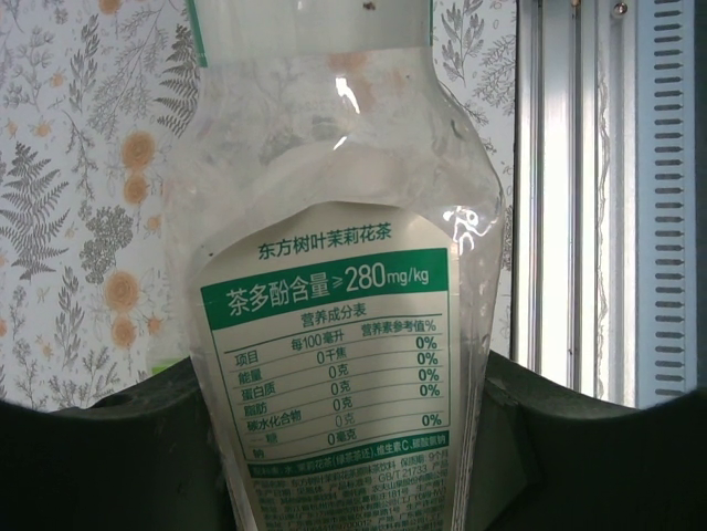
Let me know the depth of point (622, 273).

Roughly 33.9 cm

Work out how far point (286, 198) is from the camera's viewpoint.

Roughly 6.5 cm

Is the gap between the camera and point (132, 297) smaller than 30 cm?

No

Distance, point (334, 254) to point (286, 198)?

Roughly 1.1 cm

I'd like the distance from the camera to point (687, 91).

Roughly 33.7 cm

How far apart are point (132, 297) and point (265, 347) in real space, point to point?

Roughly 42.5 cm

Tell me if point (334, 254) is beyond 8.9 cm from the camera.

No

